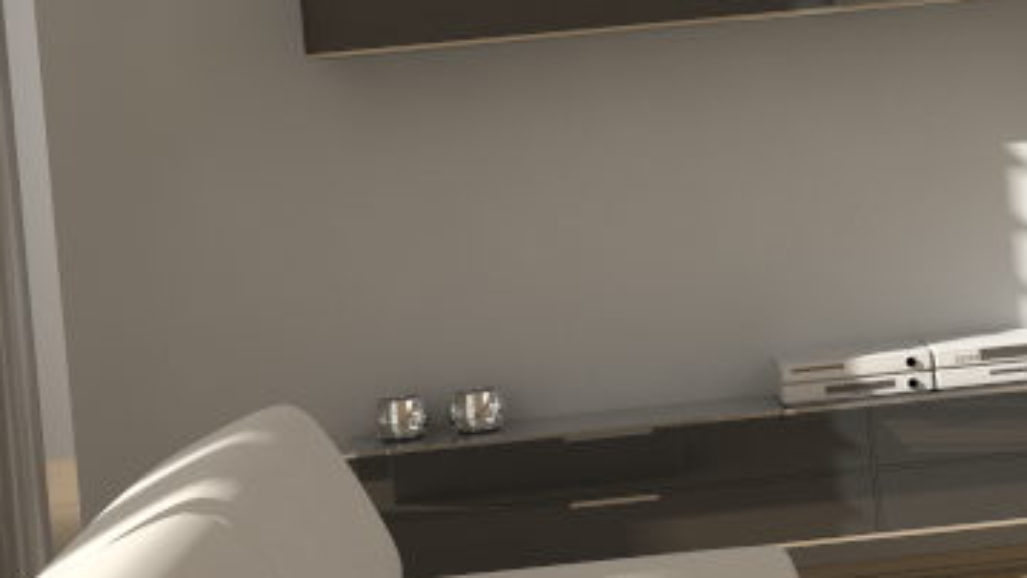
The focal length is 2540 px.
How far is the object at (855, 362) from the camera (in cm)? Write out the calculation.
Endpoints: (780, 374), (932, 356)
True span ≈ 35.7 cm
Span in the image = √((932 − 780)² + (374 − 356)²) = 153 px
Depth = focal length × true span ÷ span in the image = 2540 × 35.7 ÷ 153 = 592.7 cm
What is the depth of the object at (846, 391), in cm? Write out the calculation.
Endpoints: (778, 394), (932, 383)
True span ≈ 36.0 cm
Span in the image = √((932 − 778)² + (394 − 383)²) = 154 px
Depth = focal length × true span ÷ span in the image = 2540 × 36.0 ÷ 154 = 593.8 cm
